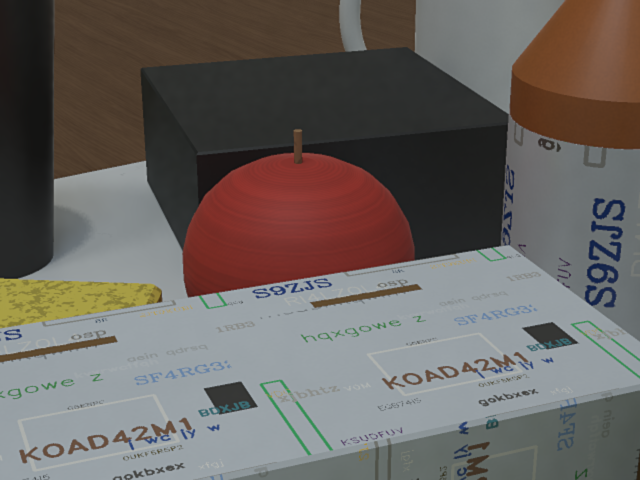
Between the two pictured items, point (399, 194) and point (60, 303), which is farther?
point (399, 194)

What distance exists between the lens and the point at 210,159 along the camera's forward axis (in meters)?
0.425

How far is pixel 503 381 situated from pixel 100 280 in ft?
0.822

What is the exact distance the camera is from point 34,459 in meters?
0.207

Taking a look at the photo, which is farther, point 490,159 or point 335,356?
point 490,159

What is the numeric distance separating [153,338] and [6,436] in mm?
42

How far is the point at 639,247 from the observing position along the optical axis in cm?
35.0

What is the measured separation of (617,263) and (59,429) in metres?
0.191

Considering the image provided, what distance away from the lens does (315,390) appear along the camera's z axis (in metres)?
0.228

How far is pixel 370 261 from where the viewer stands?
35.5 cm

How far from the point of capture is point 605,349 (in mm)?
242

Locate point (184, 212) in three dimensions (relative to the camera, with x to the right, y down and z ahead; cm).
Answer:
(-5.1, -1.0, 46.1)

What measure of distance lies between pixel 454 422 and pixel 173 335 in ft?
0.208

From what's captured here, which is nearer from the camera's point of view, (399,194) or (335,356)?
(335,356)

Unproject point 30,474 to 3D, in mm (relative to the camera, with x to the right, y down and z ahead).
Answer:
(-48, 39, 203)

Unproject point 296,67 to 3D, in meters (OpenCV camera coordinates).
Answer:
(-0.010, -0.074, 0.527)

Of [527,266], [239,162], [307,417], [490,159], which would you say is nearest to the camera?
[307,417]

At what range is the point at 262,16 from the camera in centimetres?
456.5

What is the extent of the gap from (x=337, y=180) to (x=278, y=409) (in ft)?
0.491

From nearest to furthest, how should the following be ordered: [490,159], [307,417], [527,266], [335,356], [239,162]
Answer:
[307,417] < [335,356] < [527,266] < [239,162] < [490,159]

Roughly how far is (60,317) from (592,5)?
0.573ft

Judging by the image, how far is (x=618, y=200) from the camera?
13.57 inches

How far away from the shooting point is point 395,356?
0.240 meters
